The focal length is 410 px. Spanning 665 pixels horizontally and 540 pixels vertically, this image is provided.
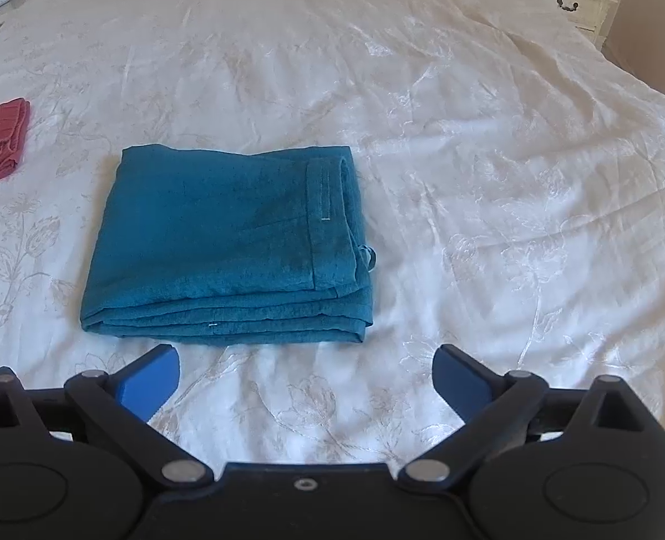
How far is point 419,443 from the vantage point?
0.34 metres

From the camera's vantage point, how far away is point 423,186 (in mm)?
491

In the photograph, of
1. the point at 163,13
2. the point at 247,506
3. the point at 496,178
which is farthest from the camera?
the point at 163,13

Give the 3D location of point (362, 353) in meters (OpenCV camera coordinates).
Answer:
(0.028, 0.078, 0.383)

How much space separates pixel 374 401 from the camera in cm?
35.8

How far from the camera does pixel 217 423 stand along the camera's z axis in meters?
0.34

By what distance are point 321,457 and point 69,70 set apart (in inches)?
32.28

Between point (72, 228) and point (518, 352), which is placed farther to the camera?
point (72, 228)

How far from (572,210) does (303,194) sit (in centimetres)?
34.1

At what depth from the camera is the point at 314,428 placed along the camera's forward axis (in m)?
0.34

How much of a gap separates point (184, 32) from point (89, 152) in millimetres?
365

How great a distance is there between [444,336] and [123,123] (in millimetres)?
537

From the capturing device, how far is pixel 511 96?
23.40 inches

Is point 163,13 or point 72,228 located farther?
point 163,13

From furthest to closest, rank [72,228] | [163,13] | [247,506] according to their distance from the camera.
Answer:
[163,13] > [72,228] > [247,506]

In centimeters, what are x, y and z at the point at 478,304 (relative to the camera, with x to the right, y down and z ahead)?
(15.2, 3.6, 41.5)

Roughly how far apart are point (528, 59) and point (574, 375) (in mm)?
602

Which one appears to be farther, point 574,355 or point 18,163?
point 18,163

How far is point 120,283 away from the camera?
379mm

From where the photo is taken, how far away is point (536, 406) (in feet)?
0.26

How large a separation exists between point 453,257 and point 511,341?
111 millimetres

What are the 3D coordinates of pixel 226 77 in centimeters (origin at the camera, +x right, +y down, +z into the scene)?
(-17.2, -31.4, 61.2)

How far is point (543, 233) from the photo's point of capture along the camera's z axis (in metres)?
0.46
